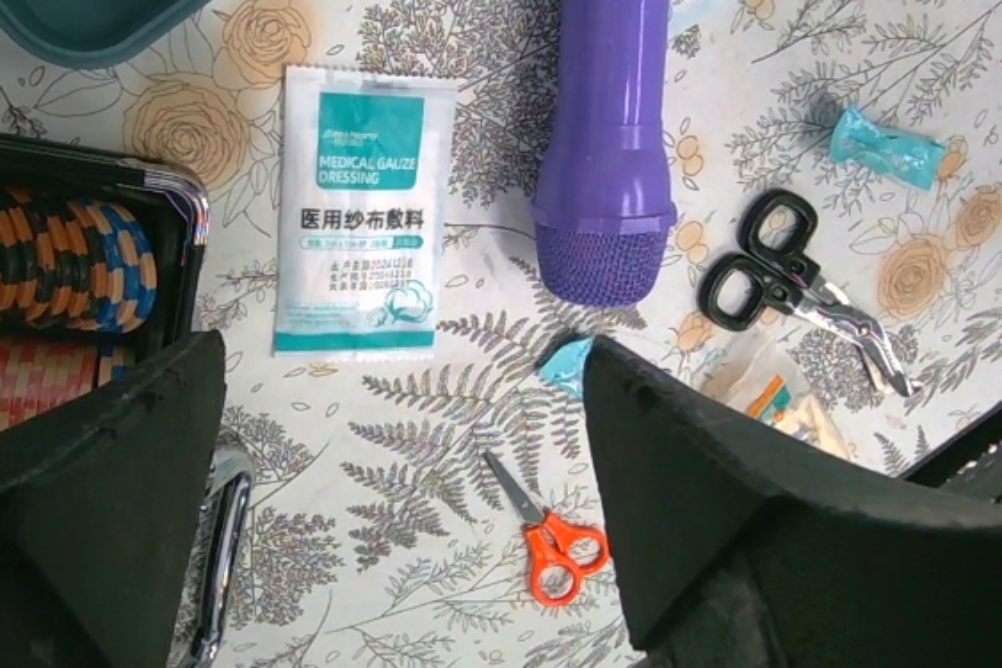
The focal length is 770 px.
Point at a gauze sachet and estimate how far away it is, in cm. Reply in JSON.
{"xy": [356, 207], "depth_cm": 26.4}
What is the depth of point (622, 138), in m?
0.244
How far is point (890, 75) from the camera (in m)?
0.314
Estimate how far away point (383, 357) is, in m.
0.286
